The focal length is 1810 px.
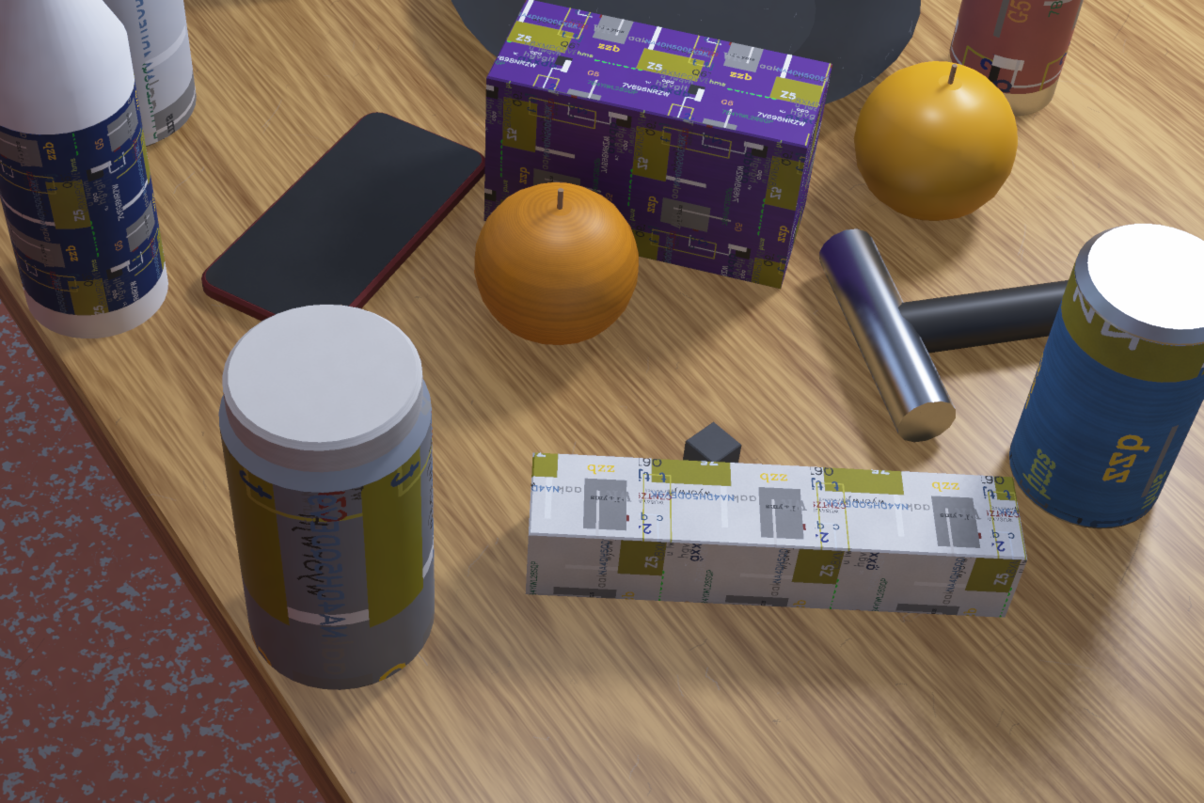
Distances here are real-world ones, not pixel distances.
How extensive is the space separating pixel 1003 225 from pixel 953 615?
243 millimetres

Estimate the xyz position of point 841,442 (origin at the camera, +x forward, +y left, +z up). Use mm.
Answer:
(798, -105, -18)

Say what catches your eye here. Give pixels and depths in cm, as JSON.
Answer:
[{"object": "box", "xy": [659, 133], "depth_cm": 81.0}]

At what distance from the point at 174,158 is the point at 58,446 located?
82.3cm

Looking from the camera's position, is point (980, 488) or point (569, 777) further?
point (980, 488)

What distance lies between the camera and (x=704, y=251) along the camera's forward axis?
2.802 ft

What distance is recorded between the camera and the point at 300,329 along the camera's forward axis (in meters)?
0.623

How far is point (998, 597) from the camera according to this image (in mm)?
729

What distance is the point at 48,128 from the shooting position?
72.2 centimetres

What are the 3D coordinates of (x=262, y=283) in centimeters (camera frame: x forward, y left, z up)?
(83.0, 15.5, 5.4)

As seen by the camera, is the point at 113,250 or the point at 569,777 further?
the point at 113,250

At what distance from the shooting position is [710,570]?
0.718 metres

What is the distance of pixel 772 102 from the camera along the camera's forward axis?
0.813 meters

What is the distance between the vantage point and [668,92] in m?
0.813

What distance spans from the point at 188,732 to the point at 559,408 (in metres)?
0.779

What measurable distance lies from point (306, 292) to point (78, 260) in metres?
0.103

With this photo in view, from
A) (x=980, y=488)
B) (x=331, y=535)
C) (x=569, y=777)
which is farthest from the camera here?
(x=980, y=488)

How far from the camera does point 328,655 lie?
674mm
